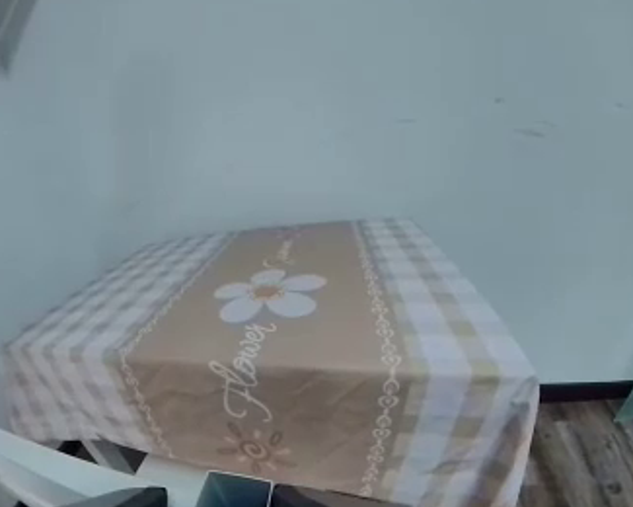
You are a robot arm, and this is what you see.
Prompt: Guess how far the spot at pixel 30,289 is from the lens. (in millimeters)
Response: 731 mm

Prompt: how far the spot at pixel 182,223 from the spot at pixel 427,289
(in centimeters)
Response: 78.8 cm

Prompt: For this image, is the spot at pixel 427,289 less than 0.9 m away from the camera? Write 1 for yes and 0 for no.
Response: 1

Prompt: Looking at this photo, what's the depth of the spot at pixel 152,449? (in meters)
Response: 0.350 m

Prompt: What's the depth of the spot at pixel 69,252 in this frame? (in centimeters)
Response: 95.3 cm

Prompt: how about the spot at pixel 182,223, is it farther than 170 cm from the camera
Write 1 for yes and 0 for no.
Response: 0

